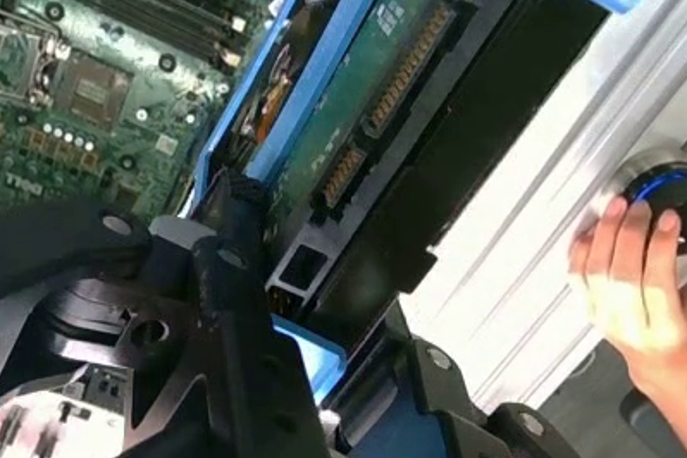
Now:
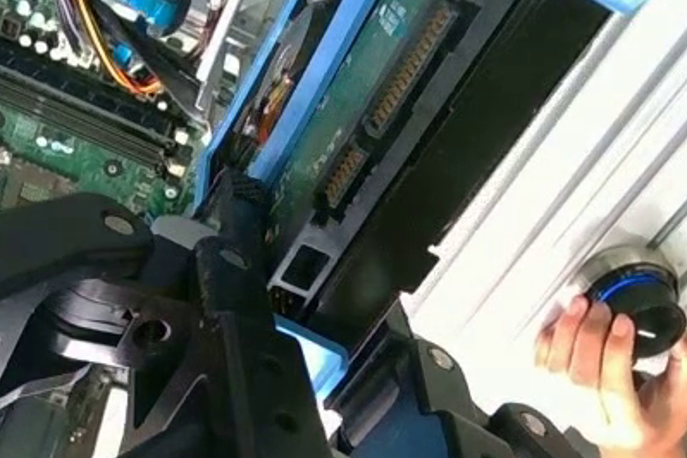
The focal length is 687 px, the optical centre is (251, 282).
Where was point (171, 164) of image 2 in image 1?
[227, 54]
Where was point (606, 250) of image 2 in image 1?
[640, 154]
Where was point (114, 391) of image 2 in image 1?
hidden
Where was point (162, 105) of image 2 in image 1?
out of view
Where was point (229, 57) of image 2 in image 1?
out of view
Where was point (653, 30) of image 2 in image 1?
out of view
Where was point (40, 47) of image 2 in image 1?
out of view
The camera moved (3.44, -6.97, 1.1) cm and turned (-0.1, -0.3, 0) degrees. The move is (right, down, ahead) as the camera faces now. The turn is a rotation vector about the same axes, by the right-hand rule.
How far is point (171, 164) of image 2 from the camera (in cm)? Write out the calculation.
In image 1: (227, 54)
Lens distortion: small
Corrected for the turn = (227, 54) rotated by (0.1, 0.3, 0) degrees = (231, 53)
Parallax in y = 53 - 164 = -111 px
Pixels from centre = 53 - 282 = -229 px
Depth = (focal length * move down - pixels from centre * move ahead) / parallax = (687 * (-6.97) - (-229) * 1.1) / (-111) = (-4788.39 - (-251.9)) / (-111) = -4536.49 / (-111) = 40.9 cm
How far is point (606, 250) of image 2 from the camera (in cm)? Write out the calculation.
In image 1: (640, 154)
Lens distortion: small
Corrected for the turn = (640, 154) rotated by (0.1, 0.3, 0) degrees = (645, 152)
Parallax in y = 152 - 250 = -98 px
Pixels from centre = 152 - 282 = -130 px
Depth = (focal length * move down - pixels from centre * move ahead) / parallax = (687 * (-6.97) - (-130) * 1.1) / (-98) = (-4788.39 - (-143)) / (-98) = -4645.39 / (-98) = 47.4 cm
